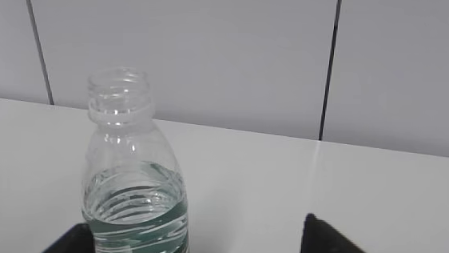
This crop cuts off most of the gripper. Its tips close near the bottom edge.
Robot, how far forward along the gripper's pointing direction is the bottle near (137, 246) from your fingertips?
Only counting the approach direction, the bottle near (137, 246) is forward of the fingertip plane by 7.3 cm.
Determine the left-right offset of the bottle near (137, 246) from the fingertips.
Laterally, the bottle near (137, 246) lies away from the gripper tips by 3.1 cm to the left.
Tell me the up/down offset of the bottle near (137, 246) relative to the end effector's line of sight in the wrist image.
Looking through the wrist camera, the vertical separation between the gripper's forward line and the bottle near (137, 246) is 5.6 cm down.
